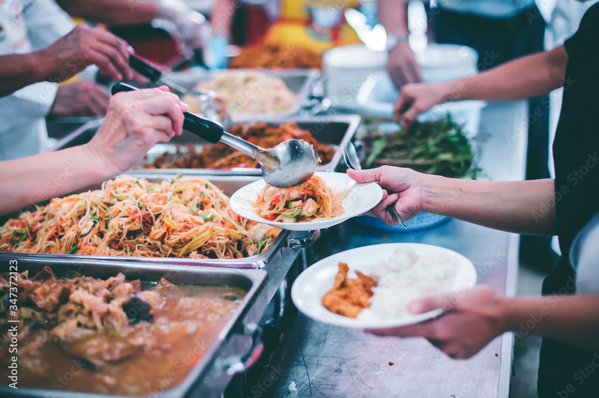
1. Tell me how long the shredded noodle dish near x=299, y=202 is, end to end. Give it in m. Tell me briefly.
0.115 meters.
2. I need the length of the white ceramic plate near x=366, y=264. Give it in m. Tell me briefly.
around 0.207 meters
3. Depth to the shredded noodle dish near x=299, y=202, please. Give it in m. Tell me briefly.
0.723 meters, roughly.
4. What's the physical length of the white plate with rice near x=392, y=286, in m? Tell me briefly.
Somewhere around 0.202 meters.
